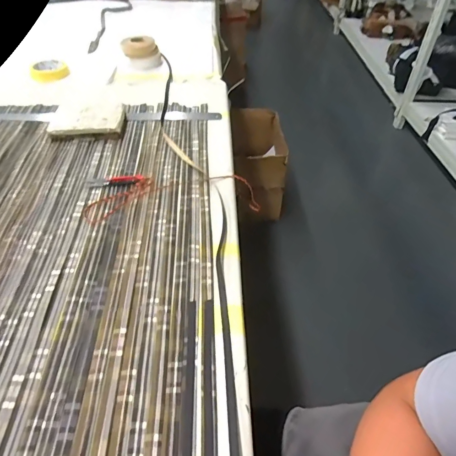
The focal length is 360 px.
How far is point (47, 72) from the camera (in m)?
0.975
